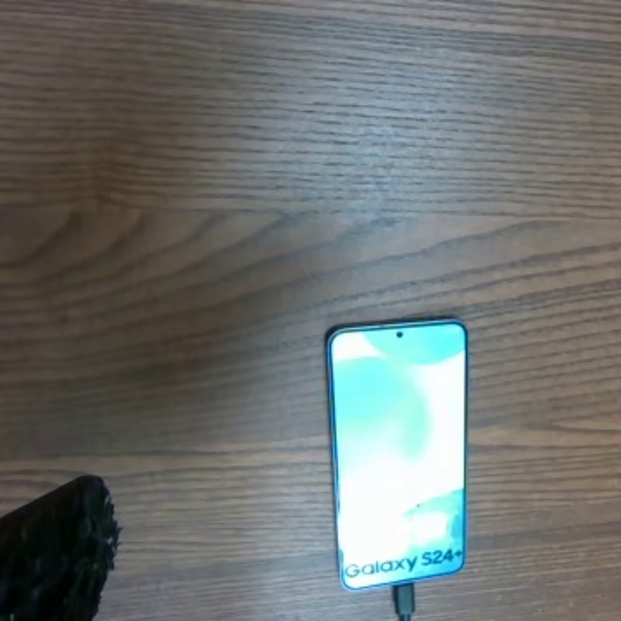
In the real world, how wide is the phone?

0.07 m

